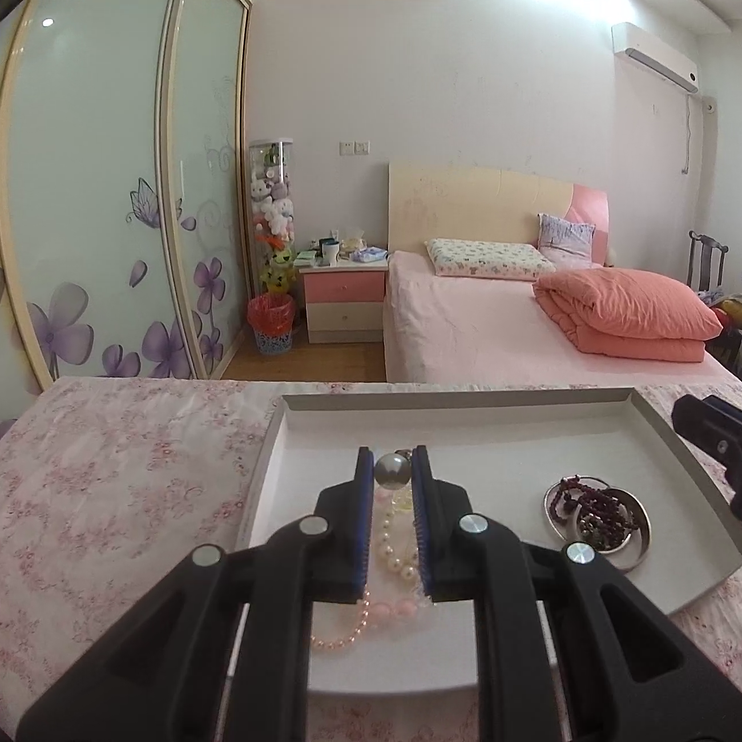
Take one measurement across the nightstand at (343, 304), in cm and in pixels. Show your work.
Real size ≈ 46.5 cm
Opposite edges: (343, 259), (344, 342)
Apparent size = √((344 - 343)² + (342 - 259)²) = 83 px
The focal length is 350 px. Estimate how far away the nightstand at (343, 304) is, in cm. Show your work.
Distance from the camera = focal length · real size / apparent size = 350 · 46.5 / 83 = 196.1 cm
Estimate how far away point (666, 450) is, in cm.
23.3
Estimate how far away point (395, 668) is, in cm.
12.7
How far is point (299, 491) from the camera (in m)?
0.226
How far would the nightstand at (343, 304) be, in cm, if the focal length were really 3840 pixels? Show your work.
Distance from the camera = focal length · real size / apparent size = 3840 · 46.5 / 83 = 2151.3 cm
